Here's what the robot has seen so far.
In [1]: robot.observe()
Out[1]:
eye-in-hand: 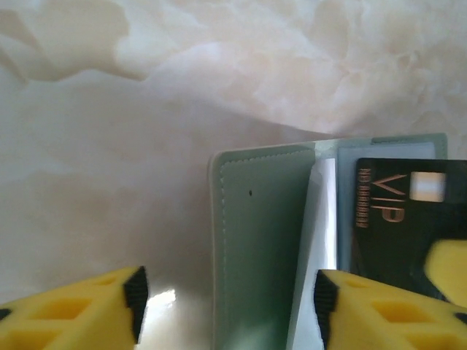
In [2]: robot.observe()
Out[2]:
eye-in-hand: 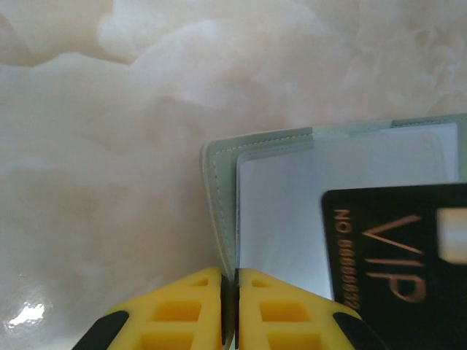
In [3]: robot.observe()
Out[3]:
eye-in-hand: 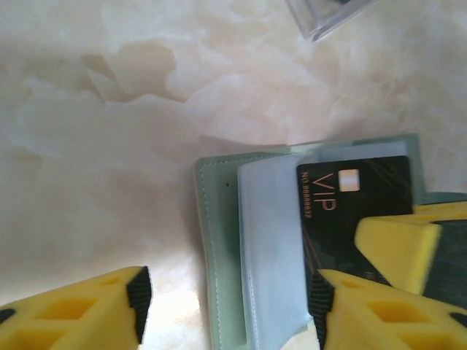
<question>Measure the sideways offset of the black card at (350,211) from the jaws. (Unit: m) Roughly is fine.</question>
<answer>right 0.06 m</answer>
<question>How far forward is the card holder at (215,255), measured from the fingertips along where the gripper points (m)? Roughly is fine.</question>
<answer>about 0.04 m</answer>
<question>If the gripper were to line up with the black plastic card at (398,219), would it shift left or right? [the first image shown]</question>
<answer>right</answer>
